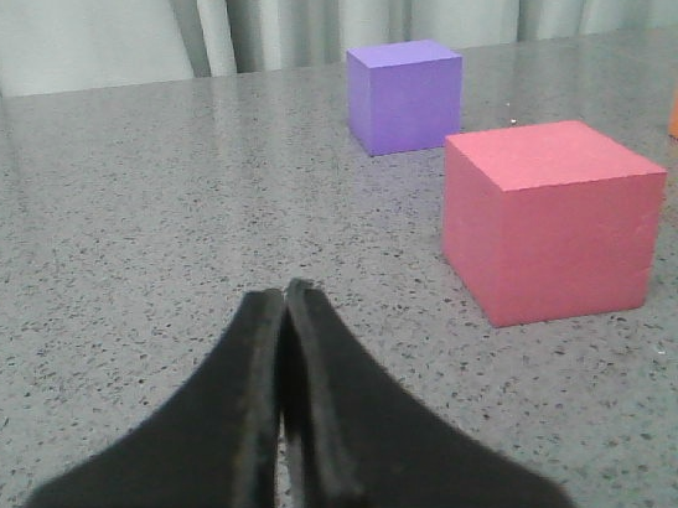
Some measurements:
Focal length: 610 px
Prompt: Seen from the camera, is the motion right or left when the hand shifts sideways from where the purple cube at (404, 96) is to where the pink-red cube at (549, 218) is?
Response: right

Prompt: After a 180-degree roll of the camera about its lens axis, is the purple cube at (404, 96) pictured to the right or left of the pink-red cube at (549, 218)?
Response: right

Prompt: If this photo were flipped upside down, would the purple cube at (404, 96) appear below the pink-red cube at (549, 218)?
Response: yes

